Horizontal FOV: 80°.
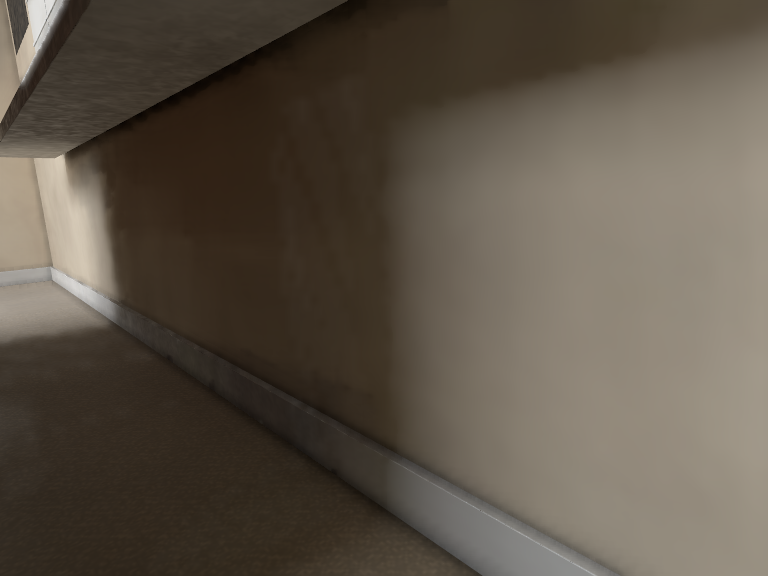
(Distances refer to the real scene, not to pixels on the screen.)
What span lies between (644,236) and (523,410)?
9.74 inches

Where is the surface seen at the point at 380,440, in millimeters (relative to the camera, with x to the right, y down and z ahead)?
(-6, 259, 783)

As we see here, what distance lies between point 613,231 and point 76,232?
9.204 ft

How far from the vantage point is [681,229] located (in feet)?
1.336

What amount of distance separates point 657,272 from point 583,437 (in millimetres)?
199

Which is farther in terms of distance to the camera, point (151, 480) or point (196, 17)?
point (151, 480)

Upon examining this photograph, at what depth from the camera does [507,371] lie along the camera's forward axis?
1.865 feet

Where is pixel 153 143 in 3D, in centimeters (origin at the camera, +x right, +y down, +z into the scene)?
(-68.9, -43.2, 137.6)

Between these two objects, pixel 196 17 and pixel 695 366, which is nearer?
pixel 695 366

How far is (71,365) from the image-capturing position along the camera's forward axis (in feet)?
5.037

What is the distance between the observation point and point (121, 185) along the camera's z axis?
170.4 centimetres

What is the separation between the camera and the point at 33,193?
325.7cm

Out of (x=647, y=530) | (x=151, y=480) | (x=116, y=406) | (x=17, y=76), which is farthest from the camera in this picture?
(x=17, y=76)

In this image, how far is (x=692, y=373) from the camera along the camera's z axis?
16.50 inches

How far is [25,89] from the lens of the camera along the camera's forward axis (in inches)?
42.88

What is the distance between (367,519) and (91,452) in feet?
2.115

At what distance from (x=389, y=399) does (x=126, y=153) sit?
1.394 m

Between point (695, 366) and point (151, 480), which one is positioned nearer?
point (695, 366)

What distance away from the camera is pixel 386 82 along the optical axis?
2.100 ft

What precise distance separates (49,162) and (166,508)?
2.819 meters

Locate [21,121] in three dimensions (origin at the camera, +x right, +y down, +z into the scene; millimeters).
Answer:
(-1069, -491, 1359)

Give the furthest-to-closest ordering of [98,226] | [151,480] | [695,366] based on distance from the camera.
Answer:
[98,226] > [151,480] > [695,366]

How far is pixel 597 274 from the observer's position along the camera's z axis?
1.535 ft
